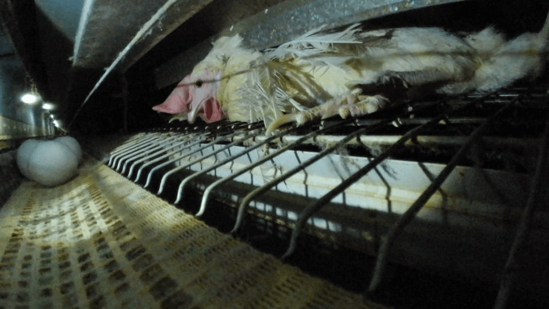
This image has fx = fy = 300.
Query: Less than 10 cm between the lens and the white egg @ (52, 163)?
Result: nope
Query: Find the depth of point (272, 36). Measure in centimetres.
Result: It's about 25.1 cm away.
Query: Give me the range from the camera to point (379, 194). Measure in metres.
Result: The depth is 0.138 m.
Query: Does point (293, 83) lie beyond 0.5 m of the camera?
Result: nope
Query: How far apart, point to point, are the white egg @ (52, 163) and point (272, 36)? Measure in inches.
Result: Best guess: 8.9 in.
